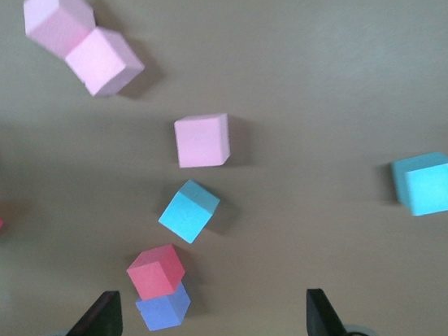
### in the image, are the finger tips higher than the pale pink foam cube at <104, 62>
no

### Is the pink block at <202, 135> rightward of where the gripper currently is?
no

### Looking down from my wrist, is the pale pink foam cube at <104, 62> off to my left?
yes

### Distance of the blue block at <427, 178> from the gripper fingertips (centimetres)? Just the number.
34

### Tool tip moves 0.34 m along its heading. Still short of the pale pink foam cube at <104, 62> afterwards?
no

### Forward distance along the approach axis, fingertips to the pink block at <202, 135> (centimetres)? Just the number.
26

